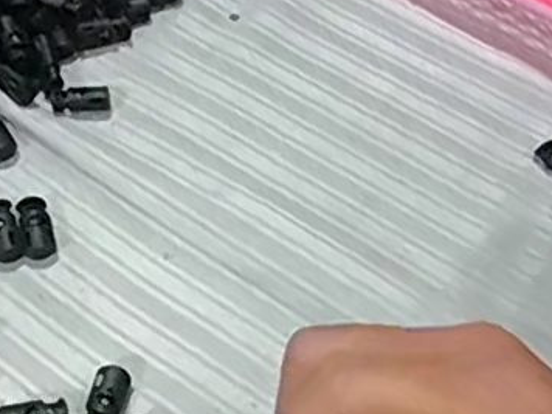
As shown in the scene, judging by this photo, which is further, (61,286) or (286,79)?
(286,79)

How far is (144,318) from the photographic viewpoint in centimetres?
37.1

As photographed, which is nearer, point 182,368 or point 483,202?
point 182,368

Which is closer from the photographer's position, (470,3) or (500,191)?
(500,191)

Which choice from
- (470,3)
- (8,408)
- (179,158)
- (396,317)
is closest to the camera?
(8,408)

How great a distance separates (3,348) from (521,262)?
0.220 metres

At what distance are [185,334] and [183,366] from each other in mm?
14

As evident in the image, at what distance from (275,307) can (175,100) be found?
0.117 meters

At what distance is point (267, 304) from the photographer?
1.234 feet

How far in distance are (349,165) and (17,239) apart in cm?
15.2

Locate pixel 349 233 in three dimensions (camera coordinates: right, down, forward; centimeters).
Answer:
(3.2, 1.1, 39.1)

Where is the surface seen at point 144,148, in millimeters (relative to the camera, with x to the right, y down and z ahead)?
(-60, -27, 408)

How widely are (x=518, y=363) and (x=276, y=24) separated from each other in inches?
11.41

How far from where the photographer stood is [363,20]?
462 millimetres

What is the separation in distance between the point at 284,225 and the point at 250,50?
0.105m

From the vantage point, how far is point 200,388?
357mm

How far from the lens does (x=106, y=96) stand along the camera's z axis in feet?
1.355

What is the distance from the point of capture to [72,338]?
1.191ft

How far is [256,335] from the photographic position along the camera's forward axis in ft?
1.214

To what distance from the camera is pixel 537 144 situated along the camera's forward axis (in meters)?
0.420

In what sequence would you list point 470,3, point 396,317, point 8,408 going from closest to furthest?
point 8,408
point 396,317
point 470,3

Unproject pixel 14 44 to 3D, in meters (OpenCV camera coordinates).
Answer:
(-0.123, -0.077, 0.416)

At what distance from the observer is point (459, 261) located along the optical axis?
1.269 feet
